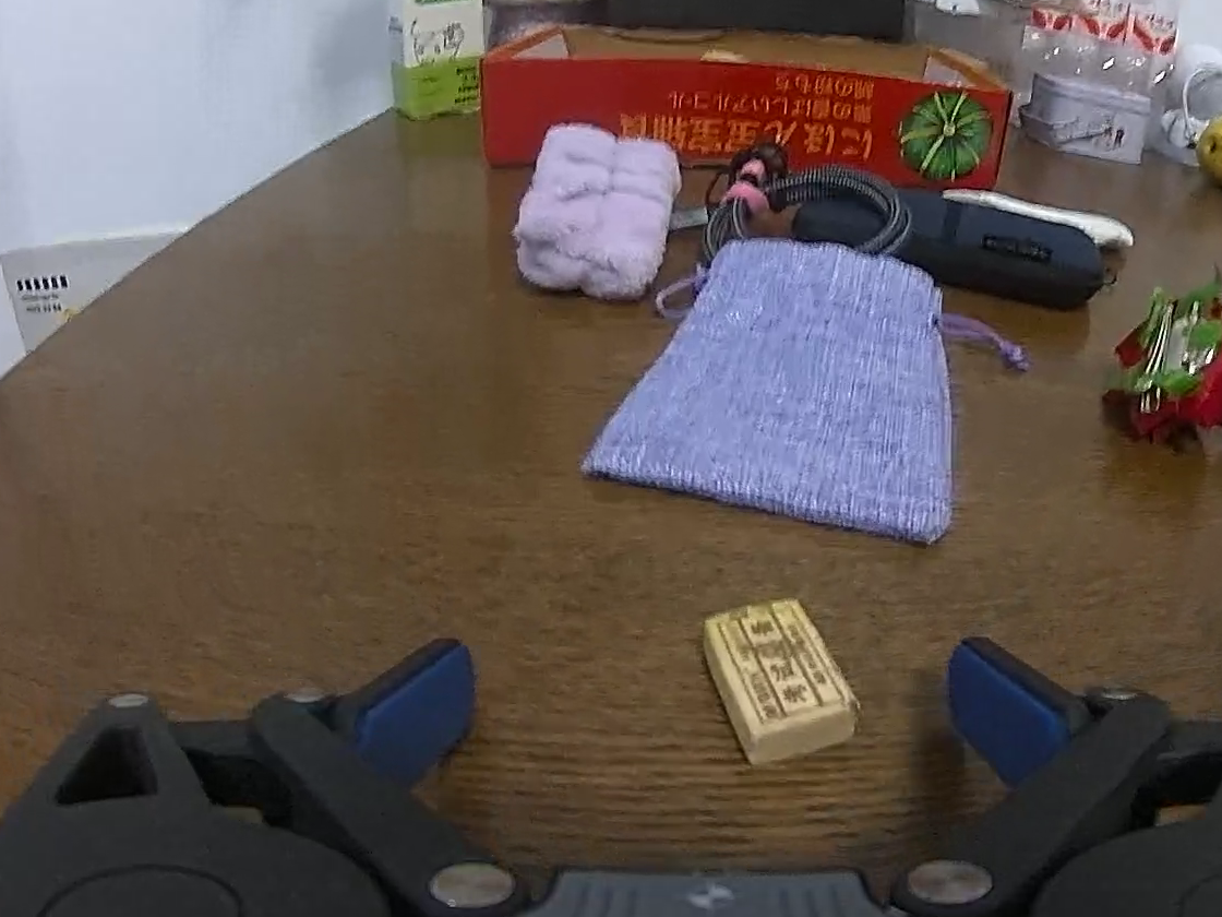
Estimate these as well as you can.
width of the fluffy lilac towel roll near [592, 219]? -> approx. 5.6 cm
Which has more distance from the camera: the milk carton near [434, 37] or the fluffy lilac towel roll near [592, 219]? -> the milk carton
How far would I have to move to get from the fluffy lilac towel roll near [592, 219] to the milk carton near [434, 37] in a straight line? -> approx. 43.9 cm
